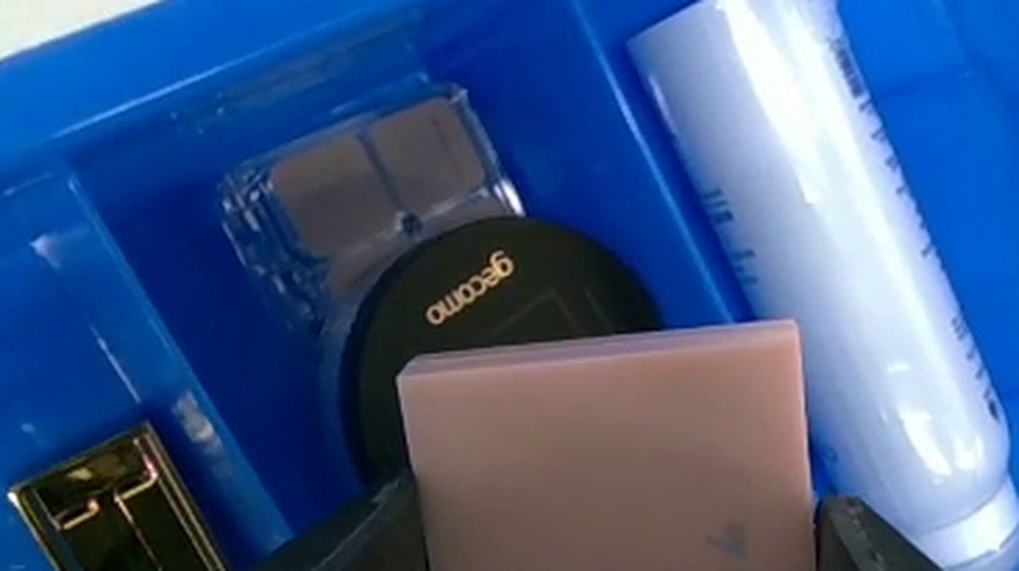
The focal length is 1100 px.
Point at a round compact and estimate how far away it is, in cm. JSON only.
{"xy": [502, 279], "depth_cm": 18.6}
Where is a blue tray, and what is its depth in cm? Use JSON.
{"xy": [12, 282], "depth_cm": 17.7}
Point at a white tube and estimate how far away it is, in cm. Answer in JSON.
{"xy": [755, 84], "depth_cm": 22.0}
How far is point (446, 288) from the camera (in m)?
0.18
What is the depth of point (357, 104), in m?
0.20
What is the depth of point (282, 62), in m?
0.13
